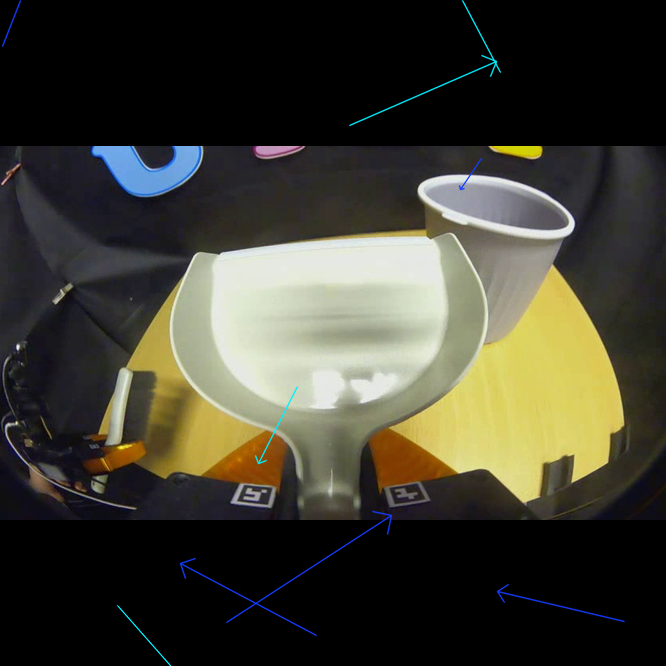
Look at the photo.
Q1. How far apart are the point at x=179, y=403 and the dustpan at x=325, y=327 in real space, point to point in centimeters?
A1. roughly 33.5 cm

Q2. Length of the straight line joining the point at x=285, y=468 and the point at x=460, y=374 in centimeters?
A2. roughly 9.9 cm

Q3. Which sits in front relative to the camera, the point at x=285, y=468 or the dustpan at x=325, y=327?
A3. the point at x=285, y=468

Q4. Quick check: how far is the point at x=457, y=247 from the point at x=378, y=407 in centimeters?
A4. roughly 13.6 cm

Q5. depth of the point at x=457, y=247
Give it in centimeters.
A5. roughly 15.8 cm

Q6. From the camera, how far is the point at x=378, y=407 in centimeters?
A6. roughly 14.7 cm

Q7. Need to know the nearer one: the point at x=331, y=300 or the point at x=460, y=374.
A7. the point at x=460, y=374

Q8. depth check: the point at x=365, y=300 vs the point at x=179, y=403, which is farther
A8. the point at x=179, y=403

